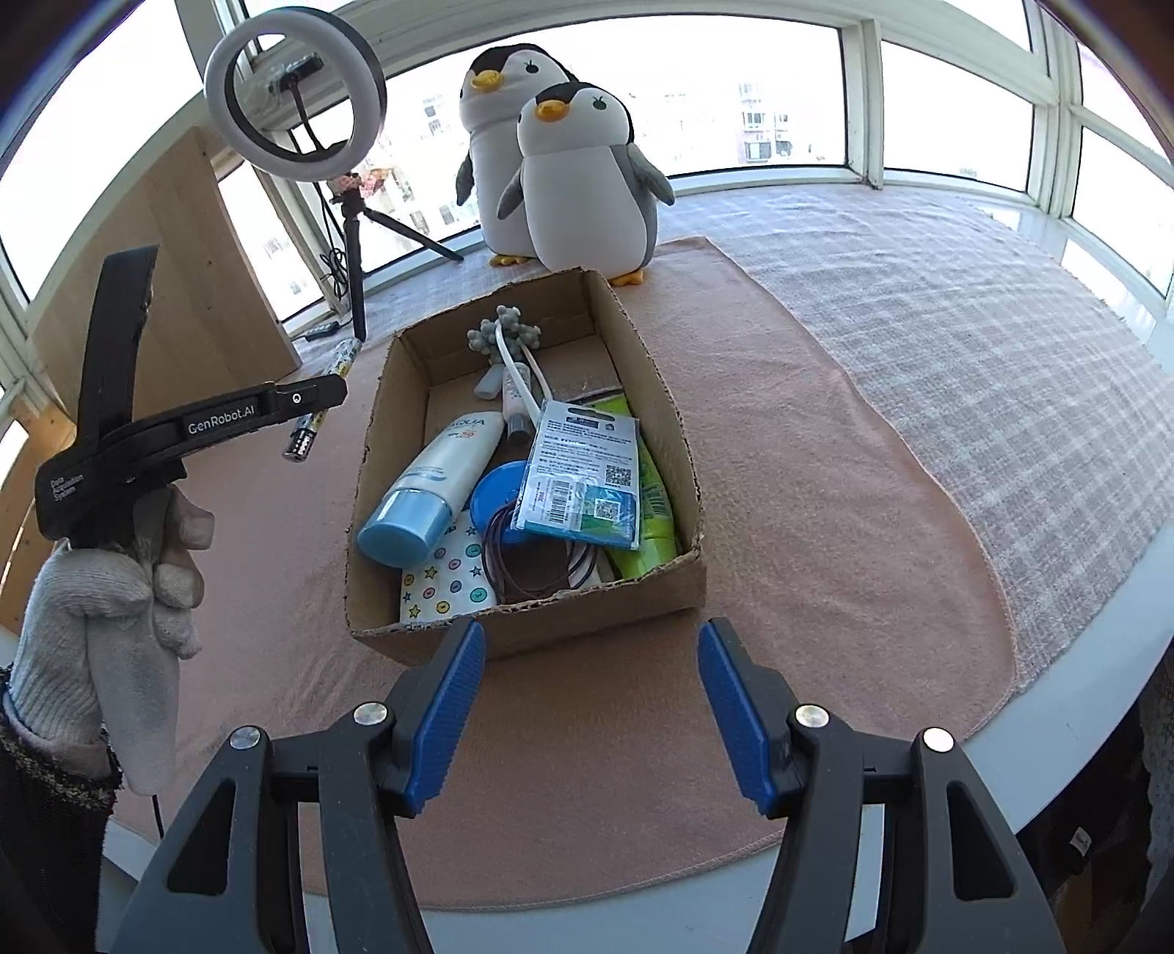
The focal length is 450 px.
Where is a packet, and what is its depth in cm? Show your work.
Pixel: (584, 470)
Edges: (529, 464), (640, 484)
Size in pixels = √((640 - 529)² + (484 - 464)²) = 113 px
Actual size ≈ 5.7 cm
Depth = focal length · actual size / size in pixels = 450 · 5.7 / 113 = 22.7 cm
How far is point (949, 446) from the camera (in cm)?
23.5
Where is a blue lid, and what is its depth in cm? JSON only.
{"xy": [500, 496], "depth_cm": 22.7}
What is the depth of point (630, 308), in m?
0.383
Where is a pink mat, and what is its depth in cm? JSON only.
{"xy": [844, 478], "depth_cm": 24.0}
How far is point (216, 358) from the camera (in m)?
0.452
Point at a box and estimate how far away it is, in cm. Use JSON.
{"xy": [529, 624], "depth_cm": 18.2}
